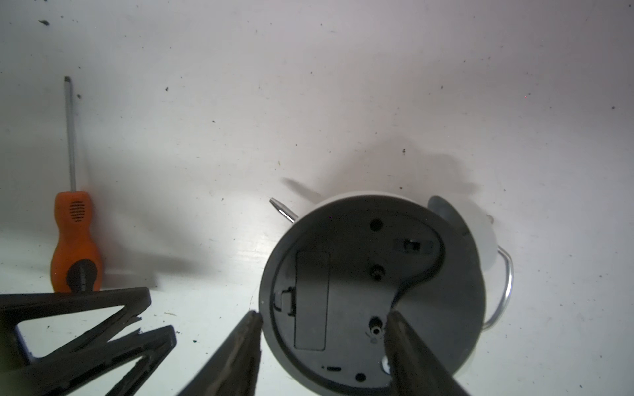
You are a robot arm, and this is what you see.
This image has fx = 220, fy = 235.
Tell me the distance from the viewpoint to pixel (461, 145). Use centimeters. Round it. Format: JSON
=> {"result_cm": 15}
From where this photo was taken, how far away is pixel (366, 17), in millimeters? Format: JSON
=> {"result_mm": 134}
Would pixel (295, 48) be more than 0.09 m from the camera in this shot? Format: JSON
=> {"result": true}
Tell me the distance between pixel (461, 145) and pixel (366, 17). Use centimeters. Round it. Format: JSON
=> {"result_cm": 10}
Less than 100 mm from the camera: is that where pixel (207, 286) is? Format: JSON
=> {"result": false}
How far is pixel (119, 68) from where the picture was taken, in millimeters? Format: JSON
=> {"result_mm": 145}
